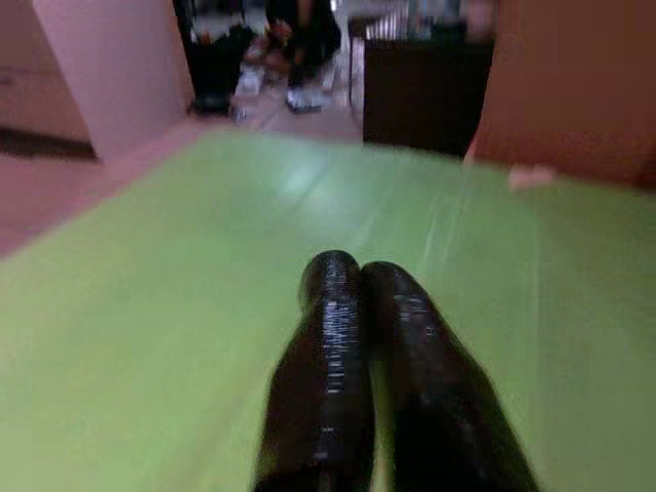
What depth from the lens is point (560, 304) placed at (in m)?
0.26

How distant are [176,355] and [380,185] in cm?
23.3

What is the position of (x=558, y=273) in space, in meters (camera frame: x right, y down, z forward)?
(0.156, 0.020, 0.282)

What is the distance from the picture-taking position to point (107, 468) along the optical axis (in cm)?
18.1

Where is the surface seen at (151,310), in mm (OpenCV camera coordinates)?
(-111, 42, 259)

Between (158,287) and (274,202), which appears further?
(274,202)

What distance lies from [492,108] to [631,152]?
128 mm

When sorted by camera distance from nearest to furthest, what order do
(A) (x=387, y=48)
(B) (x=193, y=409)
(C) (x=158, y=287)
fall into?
(B) (x=193, y=409)
(C) (x=158, y=287)
(A) (x=387, y=48)

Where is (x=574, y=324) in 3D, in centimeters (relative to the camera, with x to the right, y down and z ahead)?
(14.6, 4.8, 24.5)

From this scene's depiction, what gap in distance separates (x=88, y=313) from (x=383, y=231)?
0.21 metres

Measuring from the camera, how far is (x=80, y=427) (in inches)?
7.73

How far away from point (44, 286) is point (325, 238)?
0.20 m

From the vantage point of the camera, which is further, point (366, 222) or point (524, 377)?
point (366, 222)

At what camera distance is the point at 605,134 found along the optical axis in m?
0.37

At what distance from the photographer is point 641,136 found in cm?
36.3

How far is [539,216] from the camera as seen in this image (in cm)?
33.9

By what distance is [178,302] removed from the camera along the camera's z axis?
264 millimetres

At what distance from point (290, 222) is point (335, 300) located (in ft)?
0.87

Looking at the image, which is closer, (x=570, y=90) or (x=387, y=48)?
(x=570, y=90)

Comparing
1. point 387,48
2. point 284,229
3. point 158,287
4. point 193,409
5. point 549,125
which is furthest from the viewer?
point 387,48

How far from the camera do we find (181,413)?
0.20 metres

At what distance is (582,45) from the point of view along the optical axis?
34.4 cm

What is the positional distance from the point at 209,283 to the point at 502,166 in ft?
1.04
